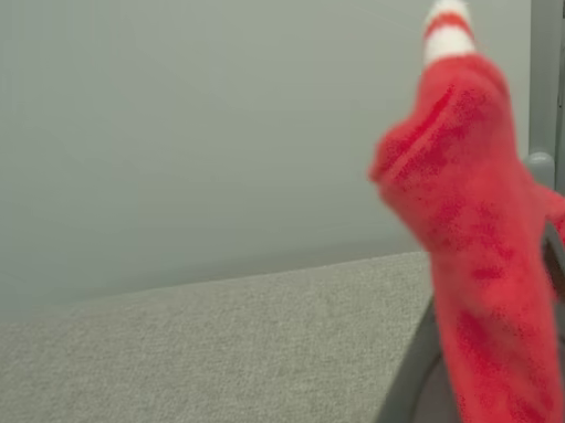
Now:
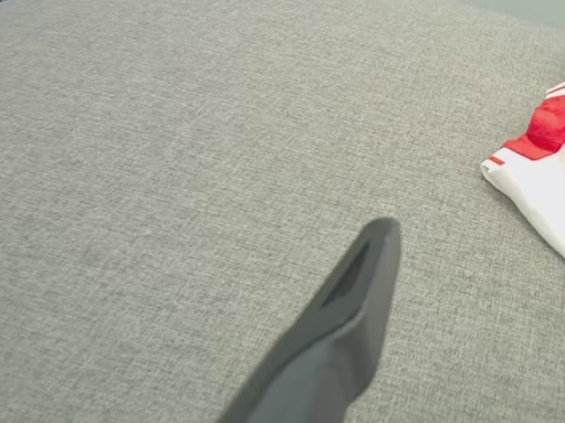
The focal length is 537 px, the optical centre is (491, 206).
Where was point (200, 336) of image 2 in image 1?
out of view
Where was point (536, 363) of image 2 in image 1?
out of view
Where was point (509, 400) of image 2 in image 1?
out of view
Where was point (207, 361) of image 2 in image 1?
out of view
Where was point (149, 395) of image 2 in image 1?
out of view
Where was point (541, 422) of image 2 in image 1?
out of view
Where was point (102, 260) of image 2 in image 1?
out of view
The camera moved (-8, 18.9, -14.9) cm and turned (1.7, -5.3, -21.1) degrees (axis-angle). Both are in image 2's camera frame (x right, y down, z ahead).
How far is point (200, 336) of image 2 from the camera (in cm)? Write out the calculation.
In image 1: out of view, so can't triangulate
Depth ~ 17.3 cm
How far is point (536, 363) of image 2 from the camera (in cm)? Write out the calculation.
In image 1: out of view, so can't triangulate
Depth ~ 18.6 cm
